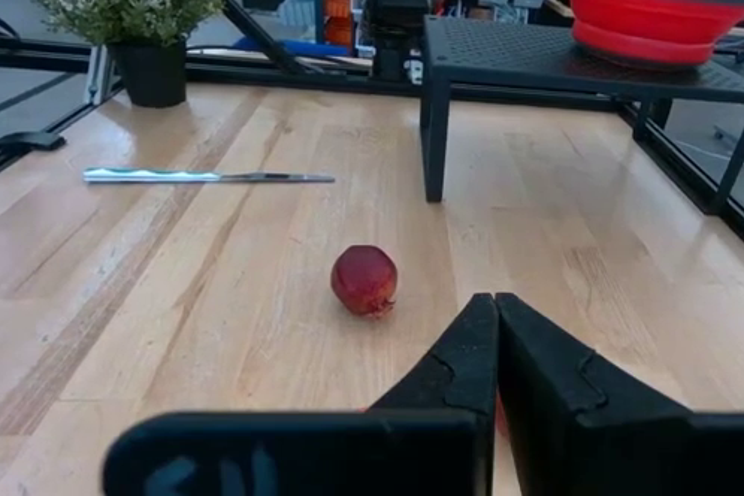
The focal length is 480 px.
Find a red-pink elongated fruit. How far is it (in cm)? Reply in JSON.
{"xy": [363, 274], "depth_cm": 32.8}
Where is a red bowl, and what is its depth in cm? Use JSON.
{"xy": [656, 11], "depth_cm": 41.4}
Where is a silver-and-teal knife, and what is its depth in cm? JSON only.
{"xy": [118, 175], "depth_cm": 45.3}
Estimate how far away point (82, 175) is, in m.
0.456
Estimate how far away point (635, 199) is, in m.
0.536
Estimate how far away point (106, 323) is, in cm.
31.3
